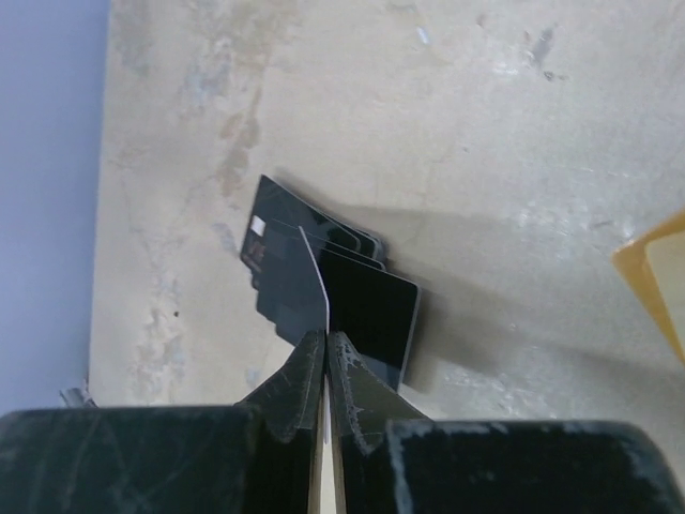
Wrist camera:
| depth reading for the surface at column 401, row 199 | 20.3 centimetres |
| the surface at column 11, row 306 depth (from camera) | 55.7 centimetres |
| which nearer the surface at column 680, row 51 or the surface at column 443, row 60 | the surface at column 680, row 51 |
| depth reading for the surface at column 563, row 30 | 15.3 centimetres |
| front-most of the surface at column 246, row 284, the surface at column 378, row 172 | the surface at column 378, row 172 |
